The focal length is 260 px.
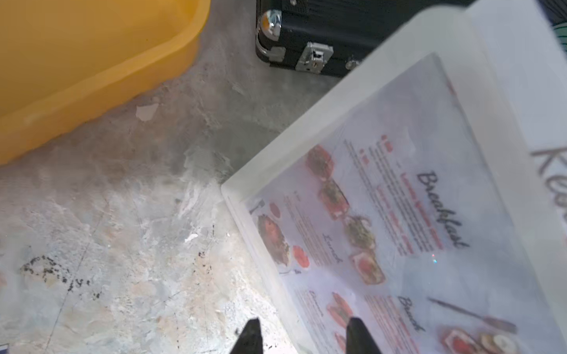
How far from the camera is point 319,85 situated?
290mm

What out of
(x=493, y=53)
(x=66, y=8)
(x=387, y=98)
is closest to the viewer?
(x=493, y=53)

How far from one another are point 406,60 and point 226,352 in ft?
0.84

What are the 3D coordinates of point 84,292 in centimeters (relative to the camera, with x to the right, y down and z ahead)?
(-15.7, 8.6, 22.3)

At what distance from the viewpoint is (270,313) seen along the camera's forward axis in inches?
9.84

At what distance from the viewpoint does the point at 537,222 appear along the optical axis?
6.7 centimetres

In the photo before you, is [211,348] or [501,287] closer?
[501,287]

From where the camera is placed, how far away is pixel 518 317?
3.17 inches

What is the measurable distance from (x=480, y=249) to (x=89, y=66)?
303 mm

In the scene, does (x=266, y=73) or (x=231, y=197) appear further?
(x=266, y=73)

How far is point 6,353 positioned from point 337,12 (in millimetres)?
360

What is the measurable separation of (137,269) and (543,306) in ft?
0.84

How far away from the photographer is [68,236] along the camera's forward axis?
0.23 m

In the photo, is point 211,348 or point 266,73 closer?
point 211,348

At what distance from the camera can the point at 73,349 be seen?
0.22 meters

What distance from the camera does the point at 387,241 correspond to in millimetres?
112

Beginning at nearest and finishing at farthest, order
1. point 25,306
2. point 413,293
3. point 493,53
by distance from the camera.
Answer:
point 493,53 < point 413,293 < point 25,306

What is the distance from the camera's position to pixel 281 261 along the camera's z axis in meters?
0.20

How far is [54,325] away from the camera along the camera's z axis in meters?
0.22

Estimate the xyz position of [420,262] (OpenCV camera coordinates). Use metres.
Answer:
(0.056, 0.032, 0.103)

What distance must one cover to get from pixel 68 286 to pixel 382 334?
0.776 feet

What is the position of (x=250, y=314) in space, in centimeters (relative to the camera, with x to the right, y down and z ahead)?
(-2.9, 11.9, 24.6)

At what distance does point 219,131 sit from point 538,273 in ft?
0.79
